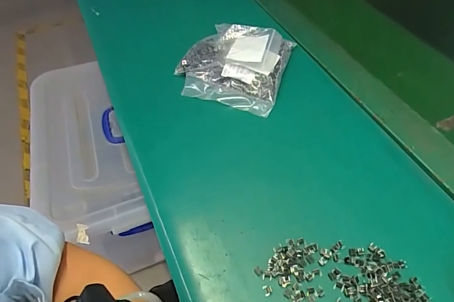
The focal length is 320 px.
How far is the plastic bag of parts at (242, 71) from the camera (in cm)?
46.6
